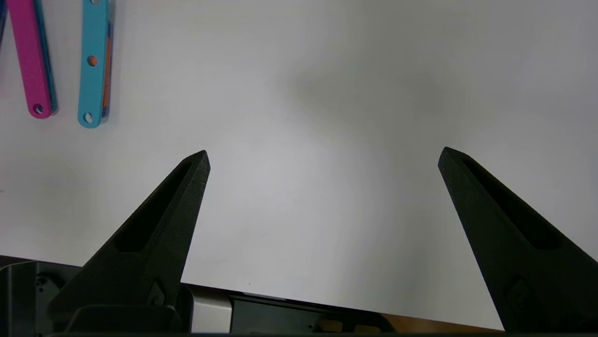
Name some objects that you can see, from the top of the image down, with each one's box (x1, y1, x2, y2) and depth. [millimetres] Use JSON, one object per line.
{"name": "blue plastic strip", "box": [78, 0, 109, 128], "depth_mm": 256}
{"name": "magenta plastic strip", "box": [7, 0, 52, 118], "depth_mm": 258}

